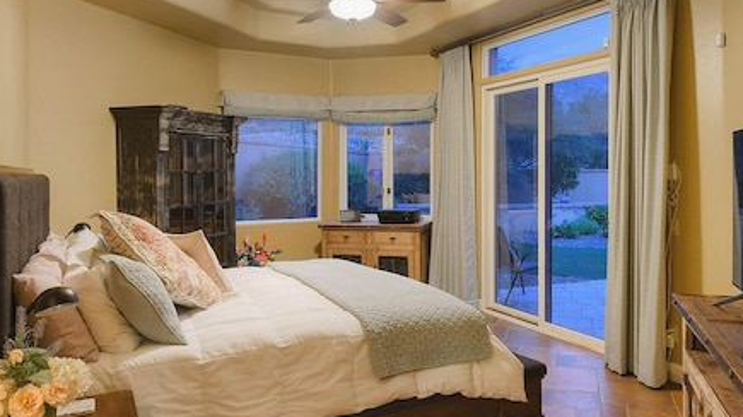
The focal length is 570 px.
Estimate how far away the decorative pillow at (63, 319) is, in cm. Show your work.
Edge pixels: (30, 276), (85, 361)
True size ≈ 32.2 cm
Size in the image = √((85 - 30)² + (361 - 276)²) = 101 px
Depth = focal length × true size / size in the image = 570 × 32.2 / 101 = 181.7 cm
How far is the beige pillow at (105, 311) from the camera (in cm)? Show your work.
Edge pixels: (76, 269), (125, 354)
True size ≈ 32.8 cm
Size in the image = √((125 - 76)² + (354 - 269)²) = 98 px
Depth = focal length × true size / size in the image = 570 × 32.8 / 98 = 190.8 cm
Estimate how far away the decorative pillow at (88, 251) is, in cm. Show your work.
Edge pixels: (83, 223), (83, 268)
True size ≈ 20.4 cm
Size in the image = 268 - 223 = 45 px
Depth = focal length × true size / size in the image = 570 × 20.4 / 45 = 258.4 cm
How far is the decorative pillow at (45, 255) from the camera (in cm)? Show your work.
Edge pixels: (52, 231), (52, 278)
True size ≈ 17.2 cm
Size in the image = 278 - 231 = 47 px
Depth = focal length × true size / size in the image = 570 × 17.2 / 47 = 208.6 cm
